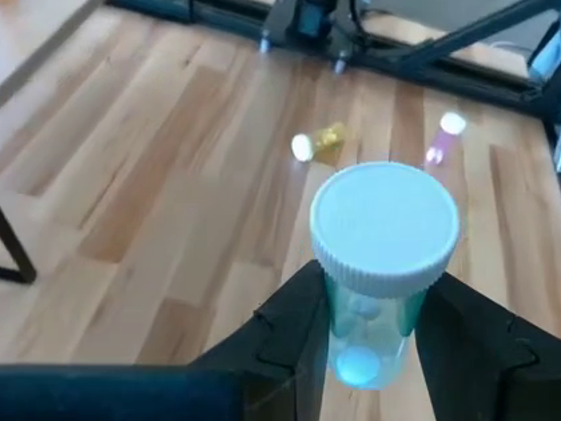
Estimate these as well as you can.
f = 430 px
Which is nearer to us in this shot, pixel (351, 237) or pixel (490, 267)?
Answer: pixel (351, 237)
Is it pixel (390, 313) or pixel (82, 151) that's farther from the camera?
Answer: pixel (82, 151)
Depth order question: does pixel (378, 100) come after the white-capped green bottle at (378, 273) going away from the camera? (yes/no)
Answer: yes
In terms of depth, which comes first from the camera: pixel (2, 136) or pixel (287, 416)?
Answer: pixel (287, 416)
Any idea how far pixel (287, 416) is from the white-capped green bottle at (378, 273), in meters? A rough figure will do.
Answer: 0.03 m
